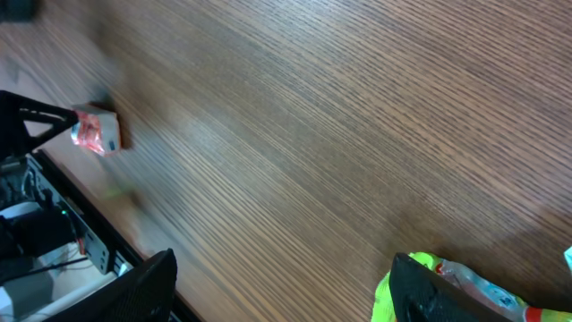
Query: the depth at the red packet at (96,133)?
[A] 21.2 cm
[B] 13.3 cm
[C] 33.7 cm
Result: C
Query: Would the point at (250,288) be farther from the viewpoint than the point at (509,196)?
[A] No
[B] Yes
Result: B
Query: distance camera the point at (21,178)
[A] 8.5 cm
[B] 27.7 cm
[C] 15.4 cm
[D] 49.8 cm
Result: D
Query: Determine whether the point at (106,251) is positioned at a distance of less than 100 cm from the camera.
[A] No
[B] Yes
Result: B
